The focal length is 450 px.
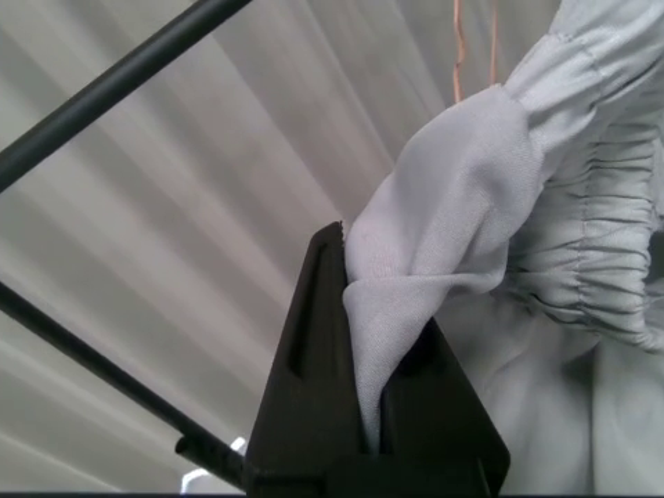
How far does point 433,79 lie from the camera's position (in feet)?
3.641

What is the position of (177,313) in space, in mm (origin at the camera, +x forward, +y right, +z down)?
(1169, -409, 171)

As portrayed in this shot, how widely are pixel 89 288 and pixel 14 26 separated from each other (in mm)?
562

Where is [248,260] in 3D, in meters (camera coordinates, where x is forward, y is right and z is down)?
(1.172, -0.220, 0.031)

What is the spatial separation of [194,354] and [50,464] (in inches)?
19.52

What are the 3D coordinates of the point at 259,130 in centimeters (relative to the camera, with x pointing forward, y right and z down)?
(101.9, -16.6, -27.1)

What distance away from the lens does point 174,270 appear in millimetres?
1108

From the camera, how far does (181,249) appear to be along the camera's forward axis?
1.089 metres

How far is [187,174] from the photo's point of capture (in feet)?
3.307

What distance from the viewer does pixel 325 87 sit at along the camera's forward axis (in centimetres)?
102.4

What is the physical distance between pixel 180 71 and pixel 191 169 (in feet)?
0.699

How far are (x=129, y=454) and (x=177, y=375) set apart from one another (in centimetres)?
33.4

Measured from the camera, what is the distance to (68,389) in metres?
1.133

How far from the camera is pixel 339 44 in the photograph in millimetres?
989

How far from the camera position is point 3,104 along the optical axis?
2.619ft

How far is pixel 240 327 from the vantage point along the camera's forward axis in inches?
49.66

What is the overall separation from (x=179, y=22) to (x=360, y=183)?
29.74 inches

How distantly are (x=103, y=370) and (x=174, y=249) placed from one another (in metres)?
0.619
